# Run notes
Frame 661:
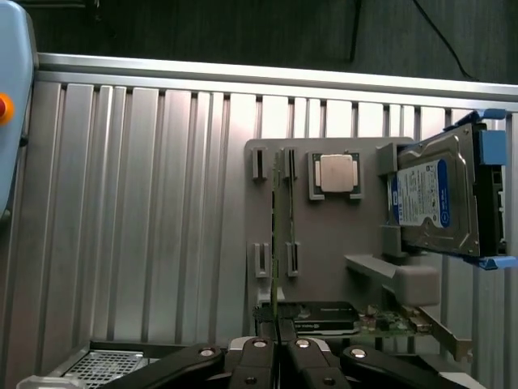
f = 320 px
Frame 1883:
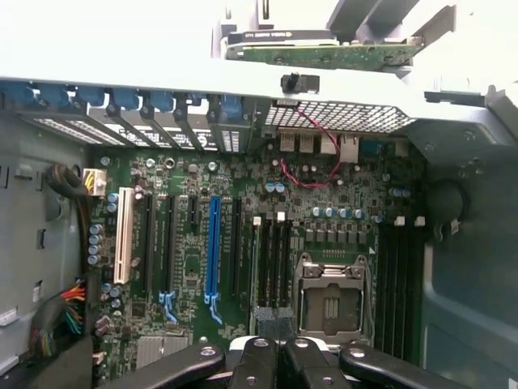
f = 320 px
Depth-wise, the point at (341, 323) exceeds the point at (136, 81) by 15.3 cm.
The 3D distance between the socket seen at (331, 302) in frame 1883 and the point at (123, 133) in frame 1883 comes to 24.0 cm.
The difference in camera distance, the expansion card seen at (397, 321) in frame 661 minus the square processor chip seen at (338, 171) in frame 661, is -5.1 cm.
